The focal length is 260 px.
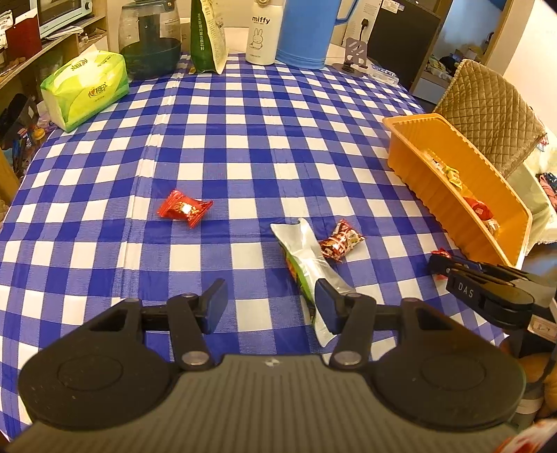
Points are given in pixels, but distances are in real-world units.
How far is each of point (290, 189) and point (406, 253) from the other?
6.09 inches

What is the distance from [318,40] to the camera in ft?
1.615

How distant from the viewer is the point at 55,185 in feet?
0.791

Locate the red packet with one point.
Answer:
[439, 252]

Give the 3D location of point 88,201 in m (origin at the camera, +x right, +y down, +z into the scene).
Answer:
(-0.205, -0.021, 0.238)

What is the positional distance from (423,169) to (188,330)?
32.8 centimetres

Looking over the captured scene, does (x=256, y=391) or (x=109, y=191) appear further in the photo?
(x=109, y=191)

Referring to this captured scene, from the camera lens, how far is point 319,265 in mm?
218

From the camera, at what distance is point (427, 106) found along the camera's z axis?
262.8 centimetres

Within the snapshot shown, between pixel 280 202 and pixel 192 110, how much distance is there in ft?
0.696

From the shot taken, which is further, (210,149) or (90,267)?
(210,149)

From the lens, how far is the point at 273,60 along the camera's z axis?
51.5 cm

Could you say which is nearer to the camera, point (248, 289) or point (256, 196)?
point (248, 289)

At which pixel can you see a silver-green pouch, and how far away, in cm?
[310,260], 22.0 cm

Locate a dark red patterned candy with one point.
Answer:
(341, 240)

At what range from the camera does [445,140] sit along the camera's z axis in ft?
1.304

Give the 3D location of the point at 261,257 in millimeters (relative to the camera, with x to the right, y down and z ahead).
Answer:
(-9, 34, 239)

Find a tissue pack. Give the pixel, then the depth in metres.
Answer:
(85, 89), 0.280 metres

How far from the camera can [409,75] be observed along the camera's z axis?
93.4 cm

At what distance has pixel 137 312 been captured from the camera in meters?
0.079

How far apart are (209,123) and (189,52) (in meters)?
0.312
